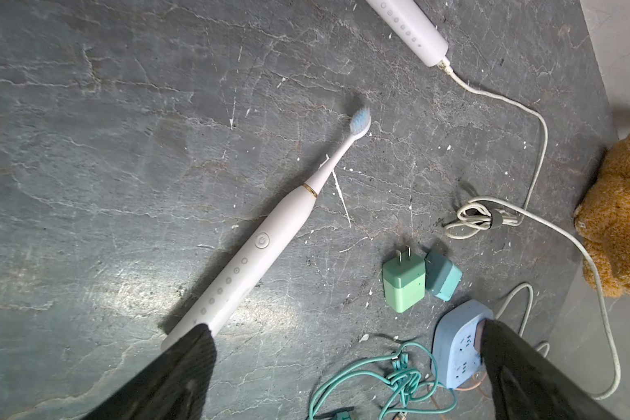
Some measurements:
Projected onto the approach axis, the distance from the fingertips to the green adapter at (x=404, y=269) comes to 5.9 inches.
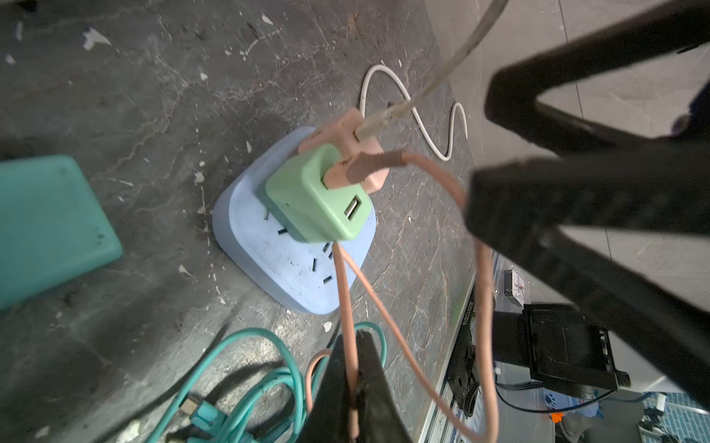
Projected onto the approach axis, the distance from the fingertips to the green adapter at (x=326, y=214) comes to 1.2 inches.
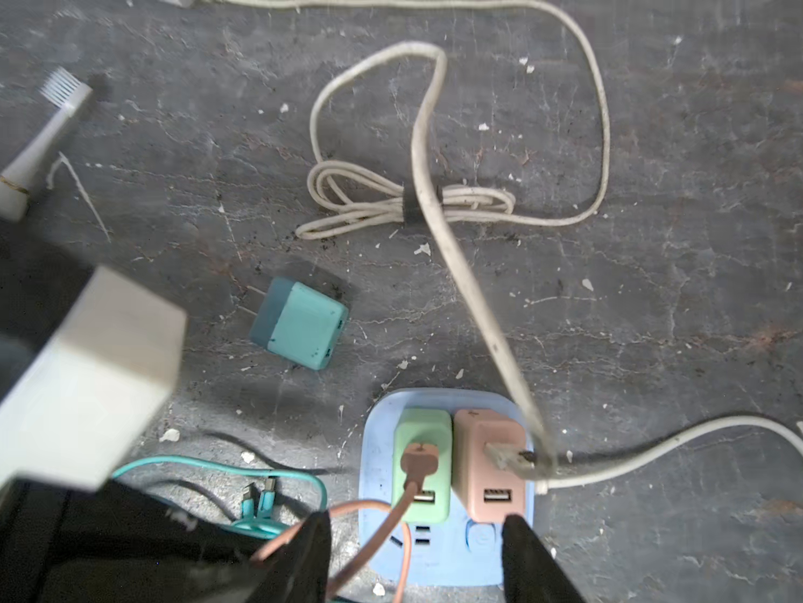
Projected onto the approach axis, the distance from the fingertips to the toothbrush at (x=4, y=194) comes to 7.0 inches.
